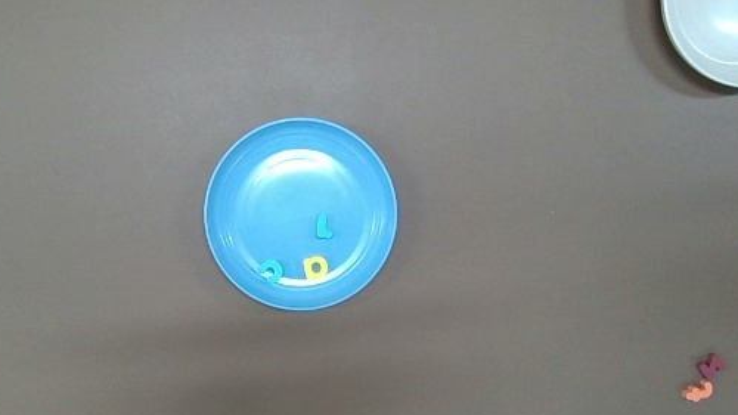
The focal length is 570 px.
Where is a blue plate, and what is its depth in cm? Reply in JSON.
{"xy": [285, 175], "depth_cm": 59.6}
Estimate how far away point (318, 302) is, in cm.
59.5
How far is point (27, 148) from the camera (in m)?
0.587
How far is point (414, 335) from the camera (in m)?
0.621
